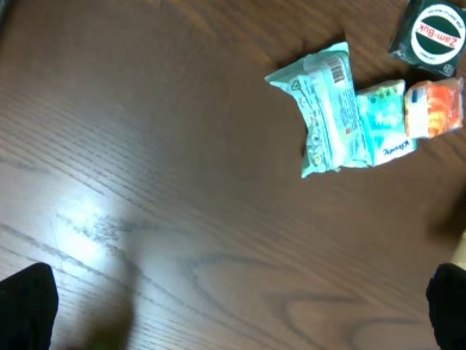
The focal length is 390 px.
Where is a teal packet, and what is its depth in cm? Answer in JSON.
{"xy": [316, 79], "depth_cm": 34.5}
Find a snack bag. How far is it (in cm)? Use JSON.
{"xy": [433, 97], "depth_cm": 35.6}
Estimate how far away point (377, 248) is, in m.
0.433
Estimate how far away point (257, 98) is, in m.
0.374
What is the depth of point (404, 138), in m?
0.375
